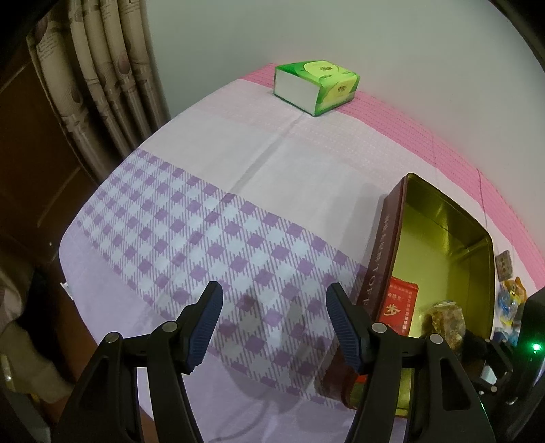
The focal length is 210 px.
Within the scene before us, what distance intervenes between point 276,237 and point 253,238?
0.069ft

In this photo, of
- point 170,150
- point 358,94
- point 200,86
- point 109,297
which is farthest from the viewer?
point 200,86

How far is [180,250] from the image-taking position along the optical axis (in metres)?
0.18

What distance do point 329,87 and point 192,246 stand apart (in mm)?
284

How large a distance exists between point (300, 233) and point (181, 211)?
12.2 cm

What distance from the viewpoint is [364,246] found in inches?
7.73

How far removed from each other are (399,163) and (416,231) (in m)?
0.11

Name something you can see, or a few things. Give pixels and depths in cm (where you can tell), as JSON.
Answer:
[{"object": "clear packet", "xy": [446, 320]}, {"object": "red packet", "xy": [398, 306], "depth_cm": 16.0}, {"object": "tin", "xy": [385, 238], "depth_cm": 17.8}]

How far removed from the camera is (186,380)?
129 mm

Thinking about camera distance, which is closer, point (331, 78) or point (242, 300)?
point (242, 300)

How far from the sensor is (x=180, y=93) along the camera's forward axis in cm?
61.9

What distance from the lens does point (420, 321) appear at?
0.539ft

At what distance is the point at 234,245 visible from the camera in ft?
0.61

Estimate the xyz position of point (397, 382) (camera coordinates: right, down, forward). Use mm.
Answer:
(38, 47, 43)

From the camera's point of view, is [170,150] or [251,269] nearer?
[251,269]

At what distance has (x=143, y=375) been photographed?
4.98 inches

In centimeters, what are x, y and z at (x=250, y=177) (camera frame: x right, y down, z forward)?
(-2.4, -5.7, 22.2)

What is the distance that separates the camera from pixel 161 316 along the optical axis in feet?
0.50
